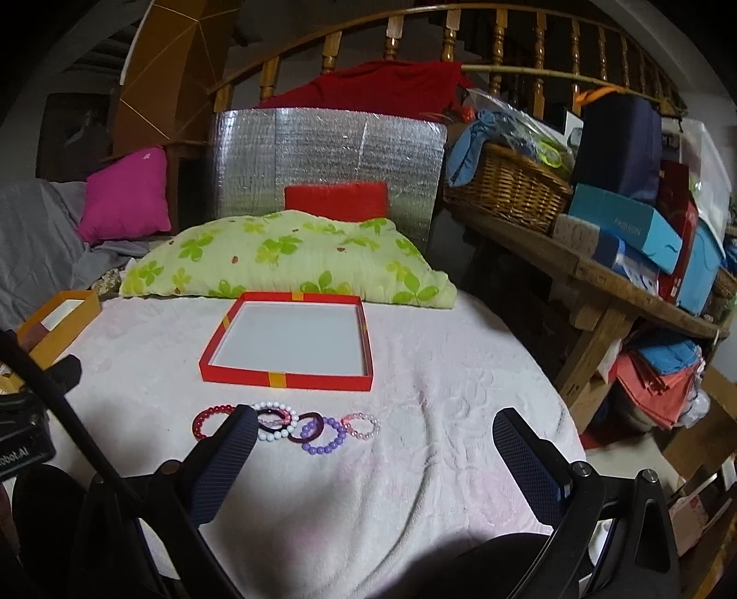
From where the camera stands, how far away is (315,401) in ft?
1.263

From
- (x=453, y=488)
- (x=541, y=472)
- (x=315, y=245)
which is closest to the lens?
(x=541, y=472)

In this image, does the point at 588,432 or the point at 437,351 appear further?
the point at 588,432

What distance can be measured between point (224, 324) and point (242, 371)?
0.153m

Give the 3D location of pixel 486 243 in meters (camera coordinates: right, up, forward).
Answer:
(0.512, 0.364, 1.172)

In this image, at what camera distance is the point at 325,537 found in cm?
22.7

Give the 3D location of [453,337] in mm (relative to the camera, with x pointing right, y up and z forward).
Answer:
(174, -29, 595)

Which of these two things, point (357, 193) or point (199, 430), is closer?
point (199, 430)

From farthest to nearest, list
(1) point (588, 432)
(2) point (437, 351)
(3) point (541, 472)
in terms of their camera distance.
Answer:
(1) point (588, 432) > (2) point (437, 351) > (3) point (541, 472)

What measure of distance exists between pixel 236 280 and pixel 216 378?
29.9 centimetres

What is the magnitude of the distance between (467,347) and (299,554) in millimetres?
491

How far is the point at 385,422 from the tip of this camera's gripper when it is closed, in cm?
26.1

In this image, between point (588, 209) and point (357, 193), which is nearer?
point (588, 209)

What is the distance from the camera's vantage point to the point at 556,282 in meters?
0.810

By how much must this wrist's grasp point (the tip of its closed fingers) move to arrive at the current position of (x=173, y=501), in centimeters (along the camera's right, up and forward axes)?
(-5.4, -1.0, -8.0)

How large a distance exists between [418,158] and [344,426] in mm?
1051

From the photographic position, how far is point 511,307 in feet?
3.380

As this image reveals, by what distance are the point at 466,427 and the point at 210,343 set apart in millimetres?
425

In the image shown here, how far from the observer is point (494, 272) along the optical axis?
1210mm

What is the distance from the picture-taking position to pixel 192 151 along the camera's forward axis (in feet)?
2.786

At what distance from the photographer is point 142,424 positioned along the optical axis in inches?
11.03

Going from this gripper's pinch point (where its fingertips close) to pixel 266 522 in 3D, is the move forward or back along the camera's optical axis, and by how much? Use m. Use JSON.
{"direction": "forward", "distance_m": 0.098}

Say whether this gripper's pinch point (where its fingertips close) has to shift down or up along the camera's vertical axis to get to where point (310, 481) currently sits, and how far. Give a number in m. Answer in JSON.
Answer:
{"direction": "down", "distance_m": 0.140}

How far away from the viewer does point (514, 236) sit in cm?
62.2

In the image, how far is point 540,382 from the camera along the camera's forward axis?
0.498m

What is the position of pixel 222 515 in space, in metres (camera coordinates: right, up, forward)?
(-0.162, -0.205, 0.219)

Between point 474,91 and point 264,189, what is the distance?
2.961 ft
